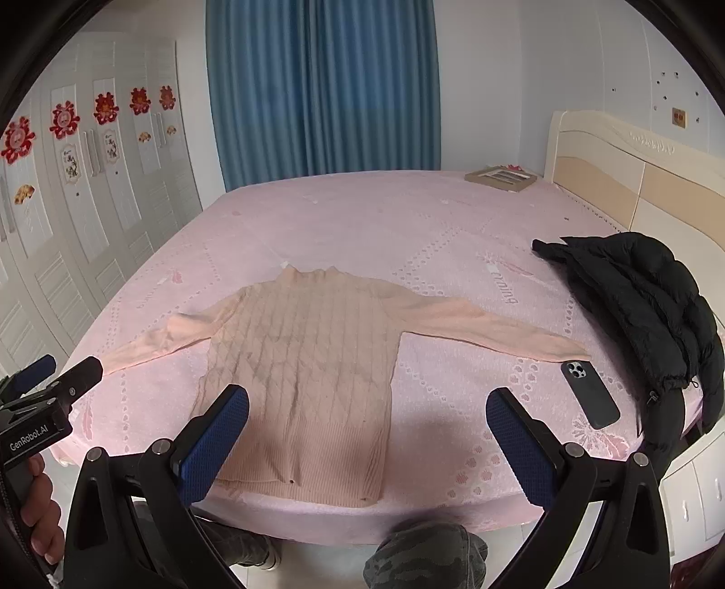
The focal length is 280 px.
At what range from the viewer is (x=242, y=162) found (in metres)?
1.995

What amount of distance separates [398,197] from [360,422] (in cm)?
103.2

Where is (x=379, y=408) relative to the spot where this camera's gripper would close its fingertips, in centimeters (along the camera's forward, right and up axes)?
(26.7, 1.8, -11.1)

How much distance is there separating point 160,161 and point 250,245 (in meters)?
1.812

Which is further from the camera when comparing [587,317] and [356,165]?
[356,165]

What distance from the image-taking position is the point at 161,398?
404 millimetres

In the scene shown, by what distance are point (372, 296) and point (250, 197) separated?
1.201 m

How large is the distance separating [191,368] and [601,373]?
2.643ft

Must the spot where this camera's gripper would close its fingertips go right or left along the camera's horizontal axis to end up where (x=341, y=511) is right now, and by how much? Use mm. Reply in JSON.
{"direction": "left", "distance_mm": 32}

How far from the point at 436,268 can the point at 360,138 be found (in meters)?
1.778

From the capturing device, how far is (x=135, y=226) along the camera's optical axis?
1.442 metres

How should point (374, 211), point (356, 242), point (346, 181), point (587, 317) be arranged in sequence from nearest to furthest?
1. point (587, 317)
2. point (356, 242)
3. point (374, 211)
4. point (346, 181)

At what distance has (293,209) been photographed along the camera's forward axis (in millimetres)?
1119

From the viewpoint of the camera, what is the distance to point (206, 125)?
1.802 meters

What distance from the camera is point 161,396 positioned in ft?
1.340

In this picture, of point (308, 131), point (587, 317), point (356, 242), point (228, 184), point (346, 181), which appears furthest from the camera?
point (228, 184)

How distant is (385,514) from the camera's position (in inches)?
10.83

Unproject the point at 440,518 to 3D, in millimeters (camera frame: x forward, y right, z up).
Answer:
(276, 94, -266)

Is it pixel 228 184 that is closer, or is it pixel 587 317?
pixel 587 317

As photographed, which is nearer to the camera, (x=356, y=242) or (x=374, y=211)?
(x=356, y=242)

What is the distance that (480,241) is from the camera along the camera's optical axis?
2.660 ft

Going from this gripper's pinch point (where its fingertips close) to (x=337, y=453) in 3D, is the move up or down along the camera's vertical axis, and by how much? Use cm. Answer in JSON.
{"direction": "down", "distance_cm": 15.7}

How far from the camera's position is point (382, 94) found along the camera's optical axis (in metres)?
1.696

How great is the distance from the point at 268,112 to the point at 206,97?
69.9 centimetres

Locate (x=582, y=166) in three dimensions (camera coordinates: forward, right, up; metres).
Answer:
(1.131, 1.281, 0.846)

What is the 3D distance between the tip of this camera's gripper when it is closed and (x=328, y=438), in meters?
0.275

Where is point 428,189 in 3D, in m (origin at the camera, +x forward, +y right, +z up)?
(1.255, 0.299, 0.582)
